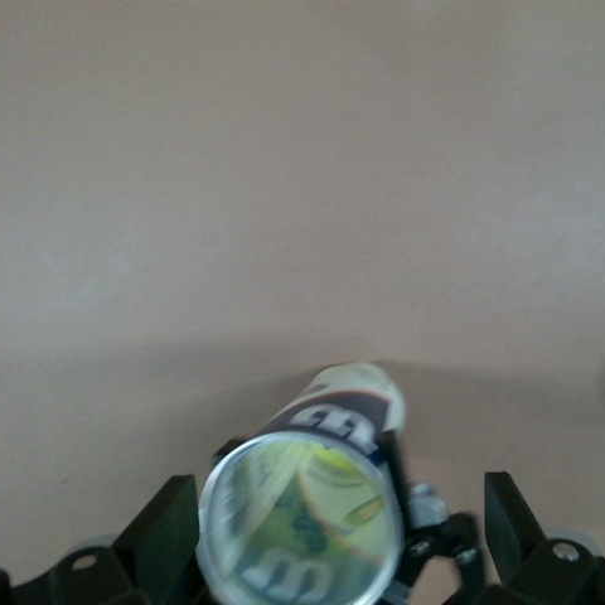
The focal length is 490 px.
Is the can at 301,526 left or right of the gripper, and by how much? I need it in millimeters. Left by 19mm
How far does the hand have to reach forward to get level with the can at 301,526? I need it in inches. 1.4in
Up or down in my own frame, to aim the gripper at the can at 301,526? Down
